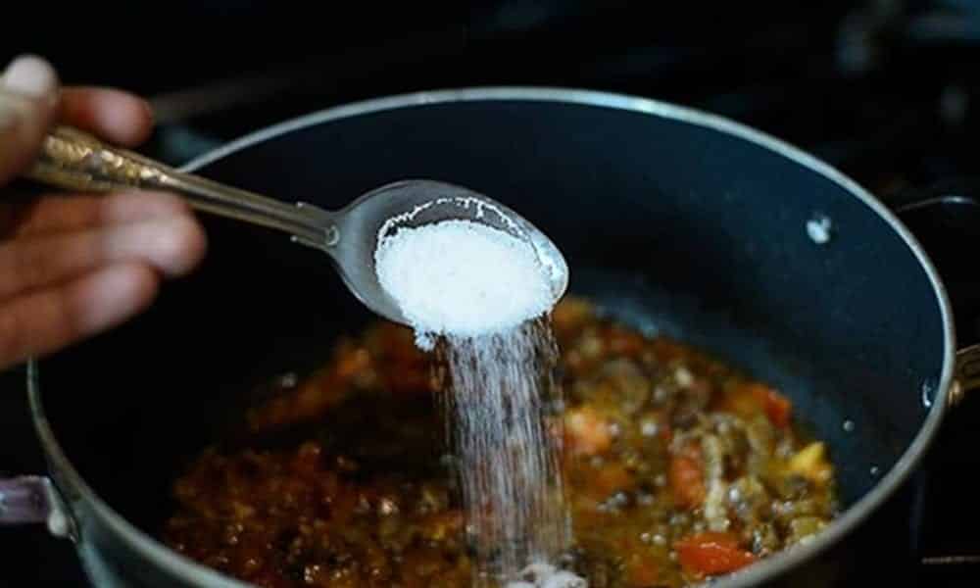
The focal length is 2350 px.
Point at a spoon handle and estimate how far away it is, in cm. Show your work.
Position in the image: (147, 173)
Opposite edges: (41, 150), (335, 229)
Size in the image = sqrt((335 - 41)**2 + (229 - 150)**2) = 304 px
Physical size ~ 7.5 cm
Distance = focal length * physical size / size in the image = 2350 * 7.5 / 304 = 58.0 cm
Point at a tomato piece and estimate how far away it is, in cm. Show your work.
Position in the image: (711, 554)
Opposite edges: (674, 549), (755, 557)
Size in the image = sqrt((755 - 674)**2 + (557 - 549)**2) = 81 px
Physical size ~ 2.1 cm
Distance = focal length * physical size / size in the image = 2350 * 2.1 / 81 = 60.9 cm
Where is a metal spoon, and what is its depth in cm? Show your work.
Position in the image: (299, 217)
Opposite edges: (36, 162), (565, 264)
Size in the image = sqrt((565 - 36)**2 + (264 - 162)**2) = 539 px
Physical size ~ 14.1 cm
Distance = focal length * physical size / size in the image = 2350 * 14.1 / 539 = 61.5 cm
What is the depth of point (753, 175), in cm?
66.7
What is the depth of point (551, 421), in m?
0.667
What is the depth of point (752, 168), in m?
0.666
